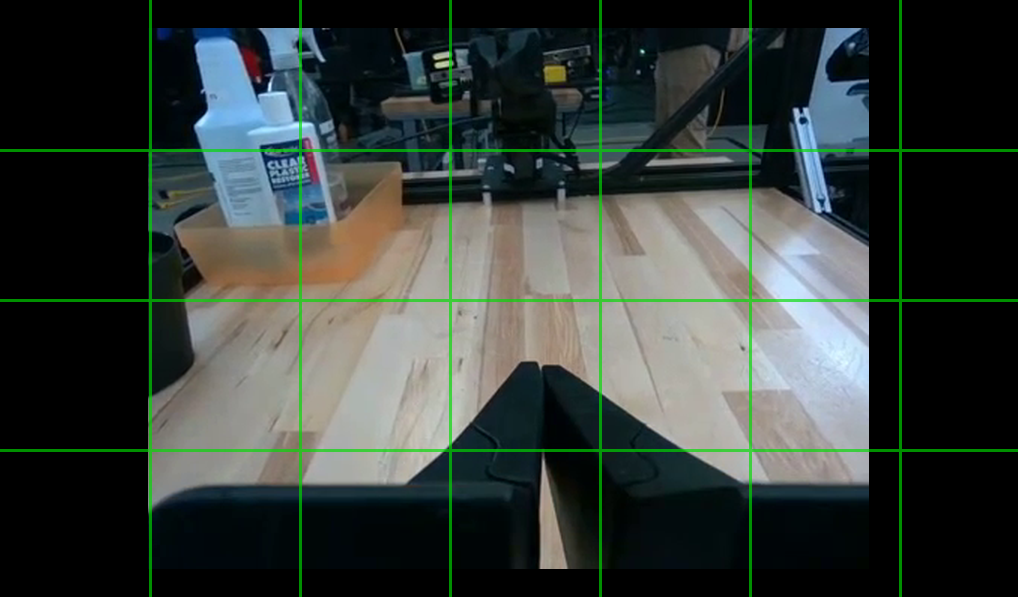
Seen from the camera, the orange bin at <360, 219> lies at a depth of 21in.
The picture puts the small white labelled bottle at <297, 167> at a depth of 19in.
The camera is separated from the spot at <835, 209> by 28in.
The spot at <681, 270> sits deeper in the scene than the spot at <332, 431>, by 7in.
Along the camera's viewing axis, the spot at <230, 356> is 16in out.
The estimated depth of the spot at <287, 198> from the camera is 20in.
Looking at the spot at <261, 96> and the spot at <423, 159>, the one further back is the spot at <423, 159>.
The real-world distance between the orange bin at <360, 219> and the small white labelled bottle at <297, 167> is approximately 3in.
